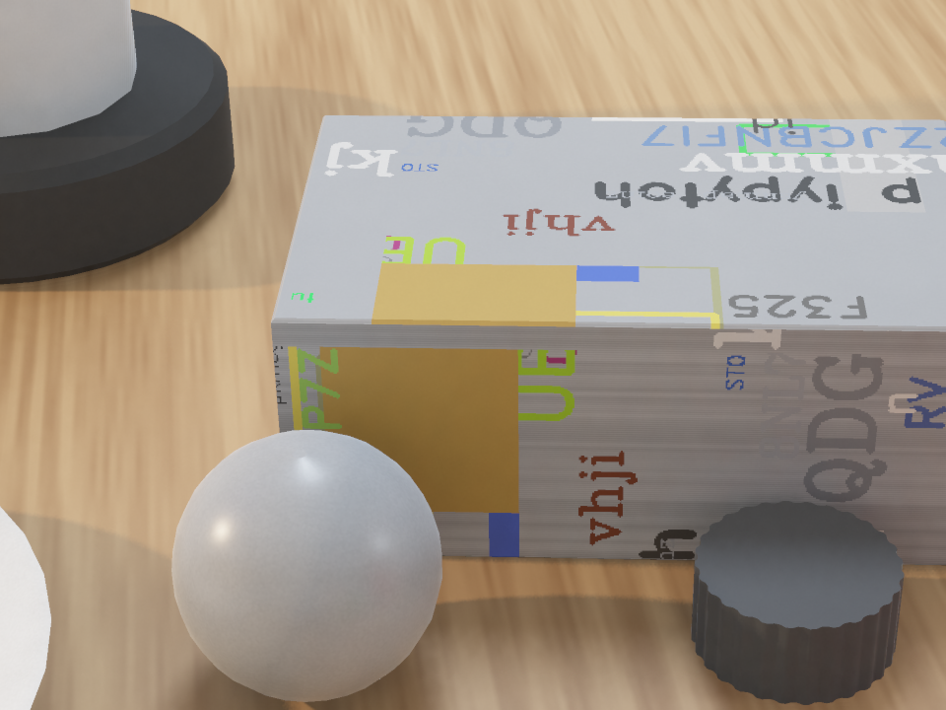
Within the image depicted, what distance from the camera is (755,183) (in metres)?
0.51

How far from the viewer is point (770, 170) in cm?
51.5

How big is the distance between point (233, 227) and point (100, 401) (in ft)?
0.32

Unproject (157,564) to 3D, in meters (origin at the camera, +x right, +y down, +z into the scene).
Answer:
(-0.074, 0.049, 0.492)

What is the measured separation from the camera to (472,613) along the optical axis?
0.47 m

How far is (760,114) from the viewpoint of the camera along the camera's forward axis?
2.254 feet

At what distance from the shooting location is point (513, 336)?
0.46 meters

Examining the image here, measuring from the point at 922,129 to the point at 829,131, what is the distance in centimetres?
2.4

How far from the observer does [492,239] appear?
488mm

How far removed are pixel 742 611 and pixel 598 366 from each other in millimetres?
62

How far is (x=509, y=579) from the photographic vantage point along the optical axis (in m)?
0.48

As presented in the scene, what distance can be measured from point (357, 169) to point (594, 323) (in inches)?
3.62

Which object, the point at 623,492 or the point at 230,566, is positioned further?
the point at 623,492

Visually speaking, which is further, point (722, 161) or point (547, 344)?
point (722, 161)

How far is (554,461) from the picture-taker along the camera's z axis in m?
0.47

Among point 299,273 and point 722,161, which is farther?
point 722,161

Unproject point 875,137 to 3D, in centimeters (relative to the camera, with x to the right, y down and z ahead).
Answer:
(10.1, -5.4, 52.9)
